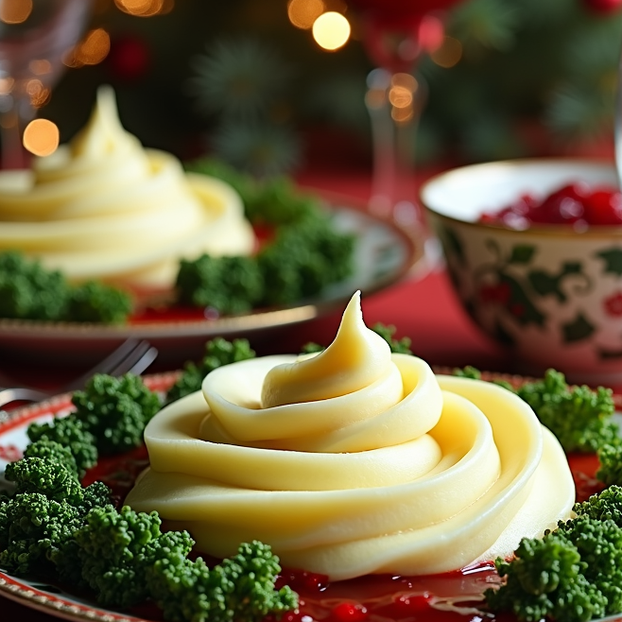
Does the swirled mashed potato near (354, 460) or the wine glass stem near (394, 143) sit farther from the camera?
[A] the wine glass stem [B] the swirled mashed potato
[A]
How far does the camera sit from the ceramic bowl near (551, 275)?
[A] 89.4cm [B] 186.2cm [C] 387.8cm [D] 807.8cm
[A]
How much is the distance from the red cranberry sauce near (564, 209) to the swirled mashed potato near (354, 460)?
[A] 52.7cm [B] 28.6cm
[B]
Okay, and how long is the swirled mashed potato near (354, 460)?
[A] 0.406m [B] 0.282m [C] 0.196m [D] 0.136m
[D]
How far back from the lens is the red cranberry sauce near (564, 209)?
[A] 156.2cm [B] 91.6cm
[B]
